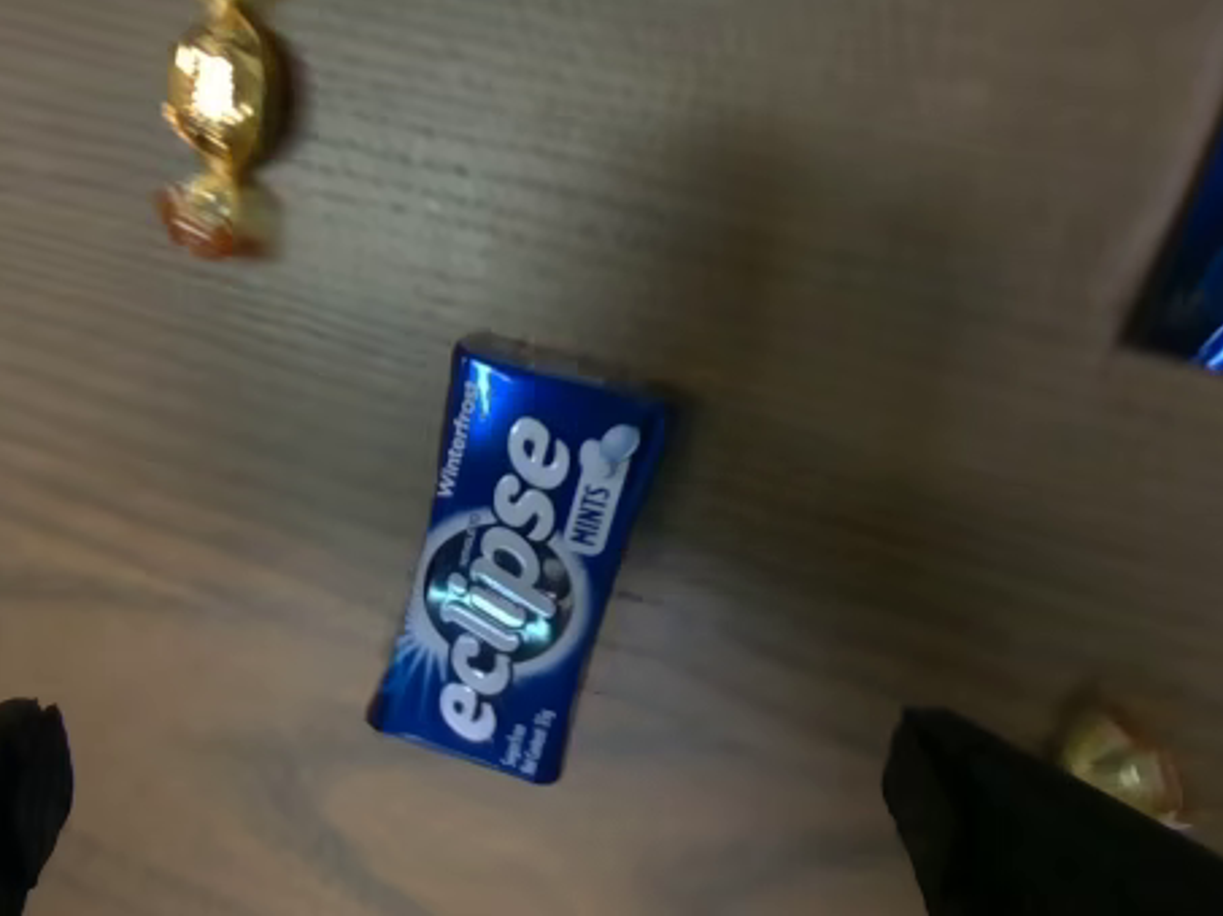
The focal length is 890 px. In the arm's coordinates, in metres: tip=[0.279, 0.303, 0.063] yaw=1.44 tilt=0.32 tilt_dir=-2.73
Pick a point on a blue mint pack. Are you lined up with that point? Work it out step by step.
Blue mint pack: at (519, 601)
Where the gripper would land: (543, 555)
Offset right in the image ≈ -0.004 m
Offset up in the image ≈ -0.009 m
Image right, in the arm's axes = (cos(yaw), sin(yaw)) = (cos(1.44), sin(1.44)) = (0.130, 0.991)
Image up, in the arm's axes = (-sin(yaw), cos(yaw)) = (-0.991, 0.130)
Move = offset right × image right + offset up × image up = -0.004 × (0.130, 0.991) + (-0.009) × (-0.991, 0.130) = (0.008, -0.005) m
New position = tip + move = (0.279, 0.303) + (0.008, -0.005) = (0.287, 0.298) m
Distance to move = √(0.008² + (-0.005)²) = 0.009 m
Lined up (within 0.02 m)? 0.009 < 0.02, so yes
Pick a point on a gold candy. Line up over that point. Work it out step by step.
Gold candy: at (220, 101)
Where the gripper would land: (543, 555)
Offset right in the image ≈ -0.060 m
Offset up in the image ≈ 0.074 m
Image right, in the arm's axes = (cos(yaw), sin(yaw)) = (cos(1.44), sin(1.44)) = (0.130, 0.991)
Image up, in the arm's axes = (-sin(yaw), cos(yaw)) = (-0.991, 0.130)
Move = offset right × image right + offset up × image up = -0.060 × (0.130, 0.991) + 0.074 × (-0.991, 0.130) = (-0.081, -0.050) m
New position = tip + move = (0.279, 0.303) + (-0.081, -0.050) = (0.198, 0.253) m
Distance to move = √((-0.081)² + (-0.050)²) = 0.095 m
Lined up before moving (within 0.02 m)? 0.095 ≥ 0.02, so no
